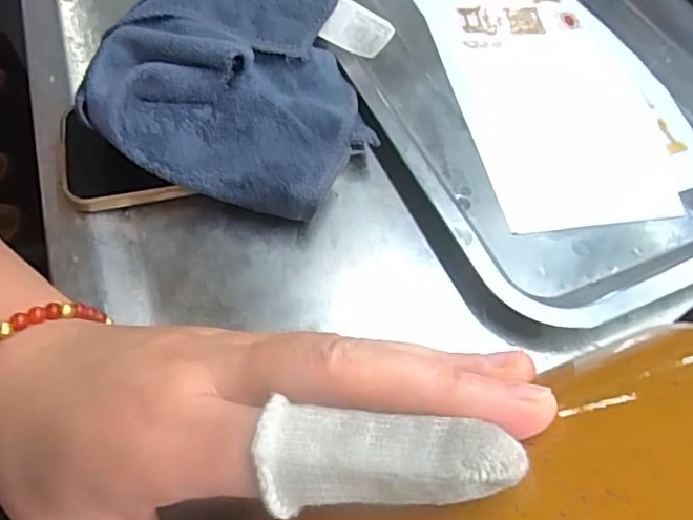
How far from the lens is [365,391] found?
6.06 inches

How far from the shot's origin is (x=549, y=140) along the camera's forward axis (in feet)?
1.289

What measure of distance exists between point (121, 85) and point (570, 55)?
1.010 ft

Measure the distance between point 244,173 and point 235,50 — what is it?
0.200 ft

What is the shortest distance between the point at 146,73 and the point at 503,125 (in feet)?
0.741

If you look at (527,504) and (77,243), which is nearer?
(527,504)

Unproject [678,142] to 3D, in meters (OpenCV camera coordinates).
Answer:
(0.209, -0.075, 0.391)

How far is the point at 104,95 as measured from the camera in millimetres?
295

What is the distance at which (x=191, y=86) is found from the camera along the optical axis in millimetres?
308

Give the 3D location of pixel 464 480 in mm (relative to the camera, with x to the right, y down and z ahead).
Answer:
(24, 46, 132)

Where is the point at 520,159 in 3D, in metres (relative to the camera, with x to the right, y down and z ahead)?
(0.109, -0.065, 0.388)

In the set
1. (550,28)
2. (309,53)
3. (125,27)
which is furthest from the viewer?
(550,28)

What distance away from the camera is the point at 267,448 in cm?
14.5

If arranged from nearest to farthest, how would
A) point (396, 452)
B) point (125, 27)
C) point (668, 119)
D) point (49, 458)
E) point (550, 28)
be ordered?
point (396, 452)
point (49, 458)
point (125, 27)
point (668, 119)
point (550, 28)

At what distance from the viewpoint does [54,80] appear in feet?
1.248

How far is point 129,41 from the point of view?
0.307m

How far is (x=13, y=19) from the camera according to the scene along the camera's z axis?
1589 millimetres

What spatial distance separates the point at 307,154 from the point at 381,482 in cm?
21.3

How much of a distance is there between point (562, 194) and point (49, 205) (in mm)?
290

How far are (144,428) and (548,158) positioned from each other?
0.309 metres

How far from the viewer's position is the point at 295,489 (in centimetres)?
14.7

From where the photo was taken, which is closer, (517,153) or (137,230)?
(137,230)

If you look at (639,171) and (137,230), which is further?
(639,171)
